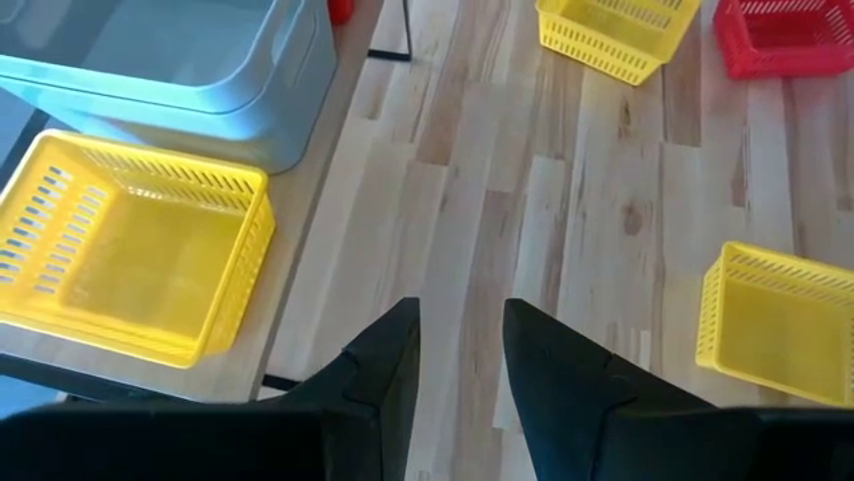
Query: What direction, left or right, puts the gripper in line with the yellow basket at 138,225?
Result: left
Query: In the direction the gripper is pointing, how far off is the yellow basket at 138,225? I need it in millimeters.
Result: roughly 189 millimetres
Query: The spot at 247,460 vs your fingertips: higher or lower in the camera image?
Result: lower
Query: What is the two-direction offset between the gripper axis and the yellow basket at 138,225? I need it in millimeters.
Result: left 215 millimetres / down 34 millimetres
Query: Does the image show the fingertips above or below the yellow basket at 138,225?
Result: below
